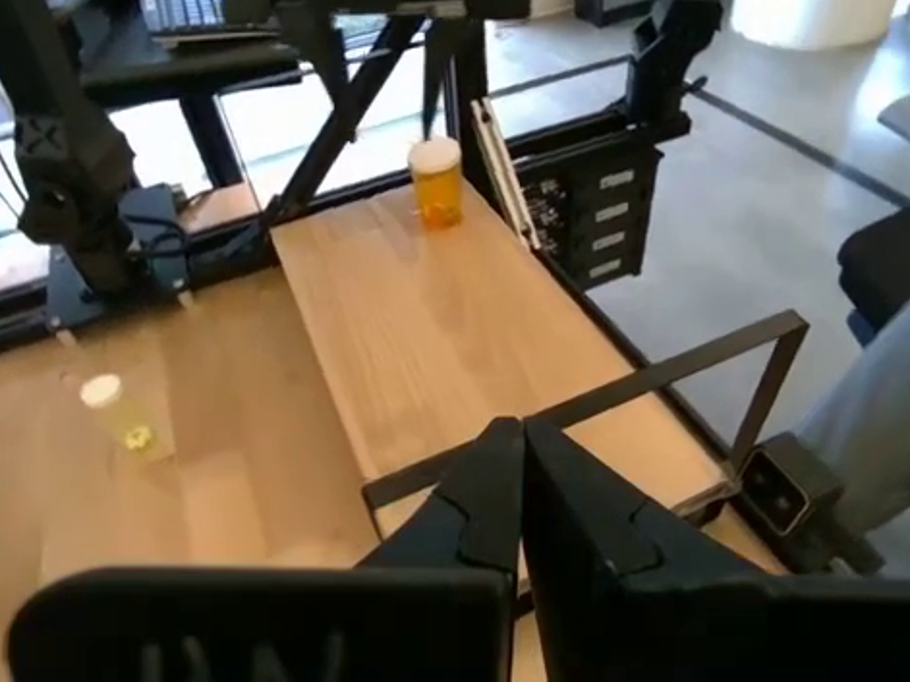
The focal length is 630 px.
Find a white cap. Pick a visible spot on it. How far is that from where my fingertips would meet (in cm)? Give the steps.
Where the fingertips would meet: at (521, 450), depth ≈ 11.0 cm
White cap: at (433, 157), depth ≈ 53.0 cm
Ahead = object depth - fingertip depth = 53.0 - 11.0 = 42.0 cm
Right of the fingertips ≈ -3.5 cm
Down from the fingertips ≈ -17.5 cm
Straight-line distance = √(ahead² + right² + down²) = √(42.0² + (-3.5)² + (-17.5)²) = 45.6 cm
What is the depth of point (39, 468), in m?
0.466
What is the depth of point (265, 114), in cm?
246.7
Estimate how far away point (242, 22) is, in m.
0.377
